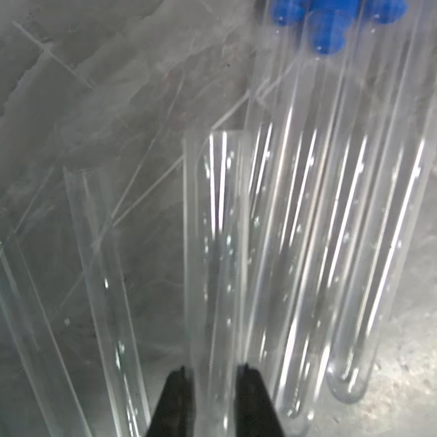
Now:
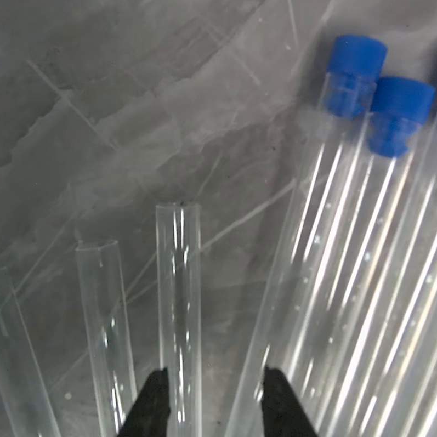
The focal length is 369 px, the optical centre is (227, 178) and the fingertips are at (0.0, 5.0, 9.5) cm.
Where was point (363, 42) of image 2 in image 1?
out of view
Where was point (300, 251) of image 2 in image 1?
[259, 155]
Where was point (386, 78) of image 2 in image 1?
out of view
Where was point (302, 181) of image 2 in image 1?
[256, 90]
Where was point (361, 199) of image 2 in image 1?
[309, 97]
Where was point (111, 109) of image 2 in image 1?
[87, 53]
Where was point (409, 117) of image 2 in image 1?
[343, 8]
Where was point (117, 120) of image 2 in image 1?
[92, 63]
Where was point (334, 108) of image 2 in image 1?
[279, 13]
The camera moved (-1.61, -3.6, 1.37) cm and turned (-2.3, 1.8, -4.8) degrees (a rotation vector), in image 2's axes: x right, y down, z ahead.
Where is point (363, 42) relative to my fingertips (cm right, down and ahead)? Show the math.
In image 1: out of view, so can't triangulate
Depth by eye ~ 10.5 cm
Right of the camera ~ 3.9 cm
Down from the camera ~ -3.6 cm
From the fingertips = (right, down, depth) - fingertips = (3.9, -3.6, 10.5) - (0.0, 5.0, 9.5) = (3.9, -8.6, 1.0) cm
Would the fingertips close on that exact spot? no
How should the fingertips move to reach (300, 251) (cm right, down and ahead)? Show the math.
In image 1: (259, 155)
Lens distortion: small
Corrected for the turn = (259, 155) rotated by (2.3, -1.8, 4.8) degrees = (250, 142)
Parallax in y = 142 - 251 = -109 px
Pixels from centre = 142 - 178 = -36 px
Depth = (focal length * move down - pixels from centre * move ahead) / parallax = (369 * (-3.6) - (-36) * 1.37) / (-109) = (-1328.4 - (-49.32)) / (-109) = -1279.08 / (-109) = 11.7 cm
Right of the camera = (x - centre x) * depth / focal length = (300 - 227) * 11.7 / 369 = 2.3 cm
Down from the camera = (y - centre y) * depth / focal length = (251 - 178) * 11.7 / 369 = 2.3 cm
From the fingertips = (right, down, depth) - fingertips = (2.3, 2.3, 11.7) - (0.0, 5.0, 9.5) = (2.3, -2.7, 2.2) cm
Would the fingertips close on that exact spot? no
